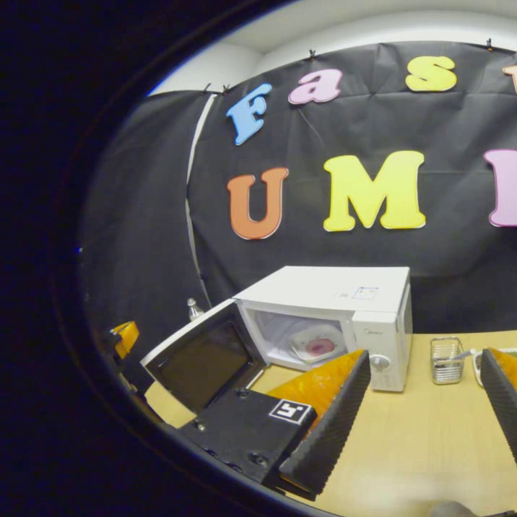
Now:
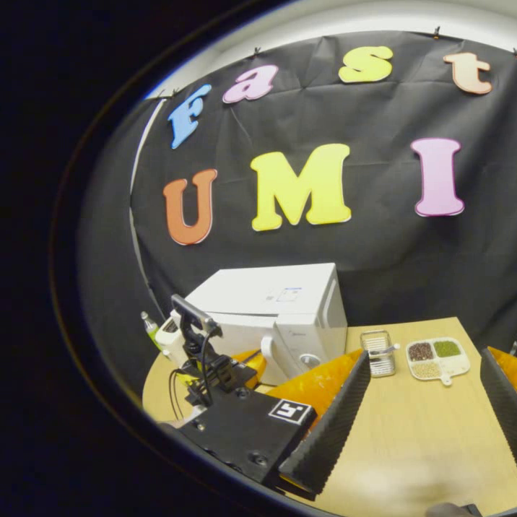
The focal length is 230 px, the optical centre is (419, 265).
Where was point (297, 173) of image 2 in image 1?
[372, 177]
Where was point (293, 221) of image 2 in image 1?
[367, 224]
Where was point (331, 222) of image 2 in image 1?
[406, 227]
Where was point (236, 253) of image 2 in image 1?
[303, 251]
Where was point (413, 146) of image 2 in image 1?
[486, 156]
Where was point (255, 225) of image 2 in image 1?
[327, 225]
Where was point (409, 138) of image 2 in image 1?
[481, 148]
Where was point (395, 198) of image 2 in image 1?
[469, 207]
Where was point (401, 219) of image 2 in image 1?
[475, 228]
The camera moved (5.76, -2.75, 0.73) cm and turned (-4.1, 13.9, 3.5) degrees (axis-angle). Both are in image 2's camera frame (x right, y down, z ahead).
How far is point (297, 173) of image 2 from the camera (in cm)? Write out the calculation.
Same point in image 1: (372, 177)
Lens distortion: too large to triangulate
Depth by eye ~ 63.9 cm
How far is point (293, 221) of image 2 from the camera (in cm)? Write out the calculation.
Same point in image 1: (367, 224)
Lens distortion: too large to triangulate
Depth by eye ~ 68.5 cm
